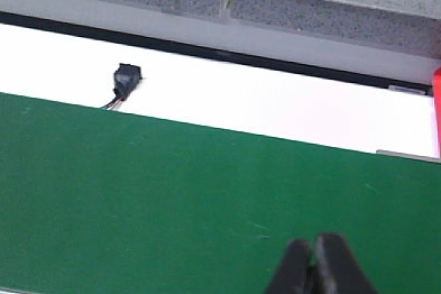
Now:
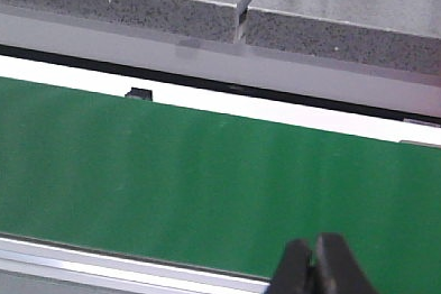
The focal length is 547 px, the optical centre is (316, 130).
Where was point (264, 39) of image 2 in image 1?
[249, 14]
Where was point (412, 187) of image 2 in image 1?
[383, 209]
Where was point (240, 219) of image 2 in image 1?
[224, 257]
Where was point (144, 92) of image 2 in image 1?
[132, 69]
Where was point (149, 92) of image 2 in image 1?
[138, 69]
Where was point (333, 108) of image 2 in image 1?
[318, 75]
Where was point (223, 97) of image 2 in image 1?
[211, 64]
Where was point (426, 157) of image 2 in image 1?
[400, 170]
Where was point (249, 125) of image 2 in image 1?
[233, 138]
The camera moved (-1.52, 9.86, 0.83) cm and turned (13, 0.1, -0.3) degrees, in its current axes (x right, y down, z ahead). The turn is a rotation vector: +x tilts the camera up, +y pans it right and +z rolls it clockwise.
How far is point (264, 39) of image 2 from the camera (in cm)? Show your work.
In image 1: (249, 14)
Lens distortion: small
Corrected for the turn = (249, 14) rotated by (-13, -0.1, 0.3) degrees = (250, 139)
Shift in y = 139 − 39 = 100 px
Pixels from centre = 139 − 130 = 9 px
Depth = (focal length × move down − pixels from centre × move ahead) / shift = (547 × 9.86 − 9 × 0.83) / 100 = (5393.42 − 7.47) / 100 = 5385.95 / 100 = 53.9 cm
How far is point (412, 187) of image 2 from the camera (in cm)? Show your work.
In image 1: (383, 209)
Lens distortion: small
Corrected for the turn = (383, 209) rotated by (-13, -0.1, 0.3) degrees = (385, 343)
Shift in y = 343 − 187 = 156 px
Pixels from centre = 343 − 130 = 213 px
Depth = (focal length × move down − pixels from centre × move ahead) / shift = (547 × 9.86 − 213 × 0.83) / 156 = (5393.42 − 176.79) / 156 = 5216.63 / 156 = 33.4 cm
